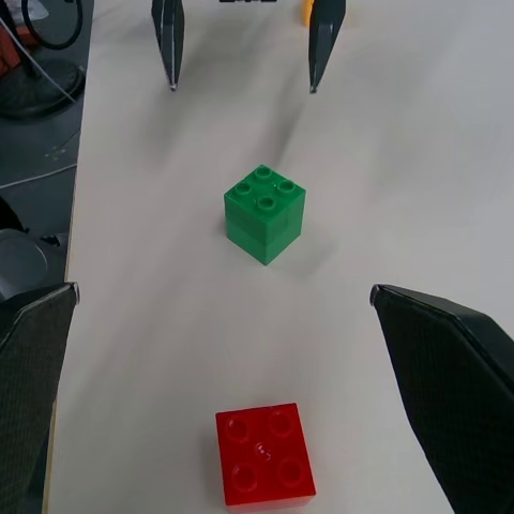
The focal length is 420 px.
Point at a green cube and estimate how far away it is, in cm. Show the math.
Pixel: (263, 206)
Endpoints: (234, 241), (293, 183)
Size in the image = sqrt((293 - 234)^2 + (241 - 183)^2) = 83 px
Actual size: about 4.5 cm
Depth = focal length * actual size / size in the image = 420 * 4.5 / 83 = 22.8 cm
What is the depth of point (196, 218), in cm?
25.7
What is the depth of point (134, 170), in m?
0.29
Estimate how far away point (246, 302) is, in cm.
21.8
